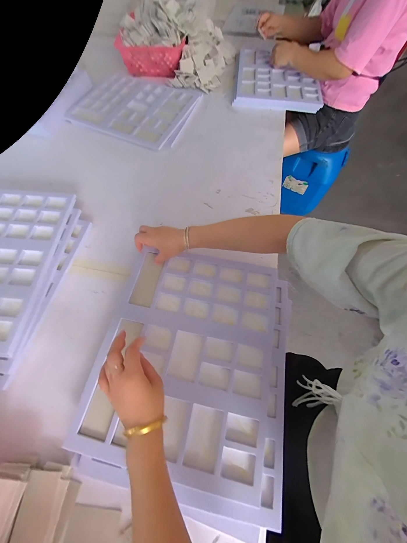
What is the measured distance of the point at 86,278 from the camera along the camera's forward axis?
52.3 centimetres

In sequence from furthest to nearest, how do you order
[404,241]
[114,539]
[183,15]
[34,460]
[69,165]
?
[183,15]
[69,165]
[34,460]
[114,539]
[404,241]

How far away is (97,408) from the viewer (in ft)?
1.245

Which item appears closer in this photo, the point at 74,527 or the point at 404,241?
the point at 404,241

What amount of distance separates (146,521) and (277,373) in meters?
0.292

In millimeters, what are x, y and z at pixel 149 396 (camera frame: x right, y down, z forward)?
(-78, 181, 289)

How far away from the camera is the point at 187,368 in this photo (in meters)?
0.402

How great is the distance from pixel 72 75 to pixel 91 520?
133.6 centimetres

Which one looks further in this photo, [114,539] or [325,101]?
[325,101]

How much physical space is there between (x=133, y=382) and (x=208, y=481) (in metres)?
0.225

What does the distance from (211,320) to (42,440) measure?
0.402 m

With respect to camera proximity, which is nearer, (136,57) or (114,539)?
(114,539)

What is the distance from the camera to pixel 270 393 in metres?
0.388

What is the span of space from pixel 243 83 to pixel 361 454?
118.0cm

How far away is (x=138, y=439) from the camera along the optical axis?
10.45 inches

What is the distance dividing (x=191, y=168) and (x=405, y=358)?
733mm

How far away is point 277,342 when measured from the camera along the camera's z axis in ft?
1.400

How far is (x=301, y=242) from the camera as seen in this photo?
304 mm

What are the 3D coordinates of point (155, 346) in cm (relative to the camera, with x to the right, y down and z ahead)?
(-10.2, 15.7, 42.1)

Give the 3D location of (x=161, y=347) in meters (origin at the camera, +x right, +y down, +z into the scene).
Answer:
(-0.089, 0.160, 0.420)

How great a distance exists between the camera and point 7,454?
375mm

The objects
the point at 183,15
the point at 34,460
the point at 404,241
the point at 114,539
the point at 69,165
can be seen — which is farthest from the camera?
the point at 183,15

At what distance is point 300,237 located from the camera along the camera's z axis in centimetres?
30.7
